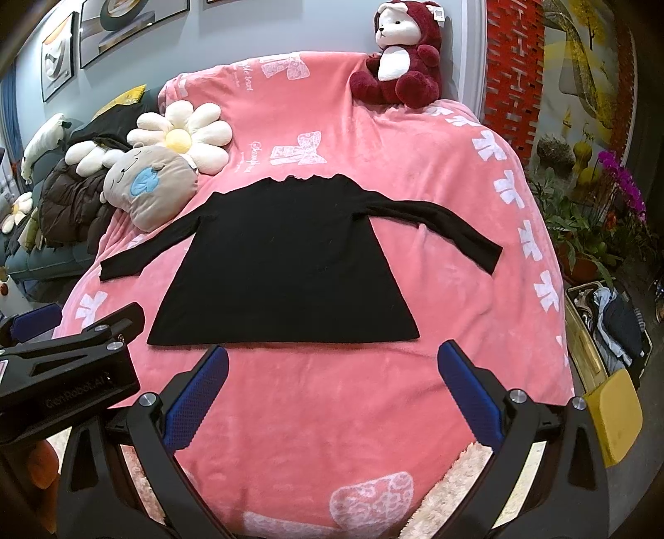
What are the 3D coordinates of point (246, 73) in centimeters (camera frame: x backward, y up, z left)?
(-91.1, 94.7, 41.4)

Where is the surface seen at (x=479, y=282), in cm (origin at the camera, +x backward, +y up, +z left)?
(-46.7, -2.6, -30.4)

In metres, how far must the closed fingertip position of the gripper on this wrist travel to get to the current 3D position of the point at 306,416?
0.20

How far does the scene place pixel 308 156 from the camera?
916 millimetres

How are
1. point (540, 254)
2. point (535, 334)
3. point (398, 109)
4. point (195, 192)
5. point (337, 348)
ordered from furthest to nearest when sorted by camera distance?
point (398, 109) → point (195, 192) → point (540, 254) → point (535, 334) → point (337, 348)

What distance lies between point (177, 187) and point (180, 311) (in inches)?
19.82

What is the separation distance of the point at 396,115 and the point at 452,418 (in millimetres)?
1014

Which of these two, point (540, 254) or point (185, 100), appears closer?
point (540, 254)

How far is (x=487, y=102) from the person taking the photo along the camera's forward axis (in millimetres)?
711

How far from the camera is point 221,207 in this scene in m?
0.60

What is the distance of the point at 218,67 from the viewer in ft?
2.93

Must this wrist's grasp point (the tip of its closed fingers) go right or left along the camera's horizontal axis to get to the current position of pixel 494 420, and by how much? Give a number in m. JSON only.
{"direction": "right", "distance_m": 0.051}

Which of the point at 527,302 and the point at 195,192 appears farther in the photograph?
the point at 195,192

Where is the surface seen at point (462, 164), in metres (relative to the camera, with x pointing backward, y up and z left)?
(-0.596, 0.290, -0.358)

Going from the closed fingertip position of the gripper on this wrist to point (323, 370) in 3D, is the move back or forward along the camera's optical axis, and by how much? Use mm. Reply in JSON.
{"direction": "forward", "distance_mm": 182}

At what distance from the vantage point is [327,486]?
8.39 inches

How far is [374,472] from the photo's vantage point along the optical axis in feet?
0.73

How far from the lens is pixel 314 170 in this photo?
779 mm

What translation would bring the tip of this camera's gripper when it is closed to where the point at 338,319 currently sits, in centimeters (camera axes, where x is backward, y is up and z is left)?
(-22.6, -3.3, -0.8)

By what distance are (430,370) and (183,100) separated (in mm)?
1437

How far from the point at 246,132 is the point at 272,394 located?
1101mm

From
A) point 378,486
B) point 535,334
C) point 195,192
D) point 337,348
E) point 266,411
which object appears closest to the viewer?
point 378,486

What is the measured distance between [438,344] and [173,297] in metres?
0.44

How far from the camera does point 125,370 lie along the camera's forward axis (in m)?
0.07

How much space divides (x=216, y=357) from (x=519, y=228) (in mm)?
679

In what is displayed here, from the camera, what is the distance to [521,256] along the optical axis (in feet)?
1.63

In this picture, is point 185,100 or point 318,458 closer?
point 318,458
